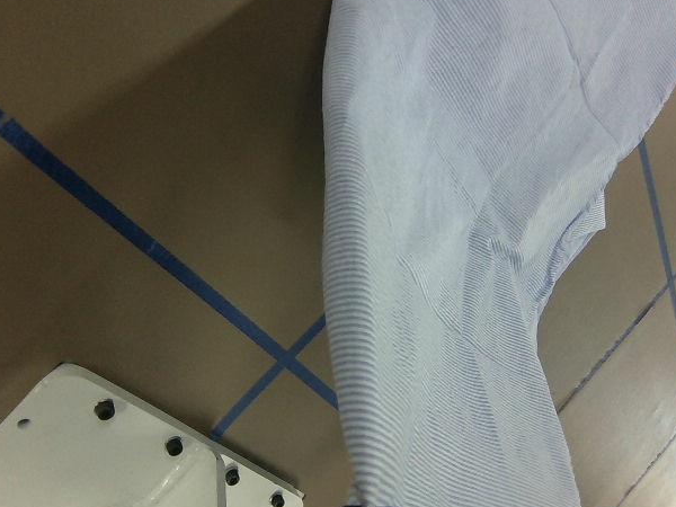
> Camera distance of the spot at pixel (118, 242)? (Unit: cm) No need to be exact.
~30 cm
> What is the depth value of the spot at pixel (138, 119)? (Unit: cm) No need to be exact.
~28 cm
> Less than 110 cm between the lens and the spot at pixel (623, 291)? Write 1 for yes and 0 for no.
1
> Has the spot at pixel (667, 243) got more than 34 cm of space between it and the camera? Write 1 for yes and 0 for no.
1
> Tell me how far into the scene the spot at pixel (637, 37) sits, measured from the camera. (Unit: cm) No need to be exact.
~45 cm
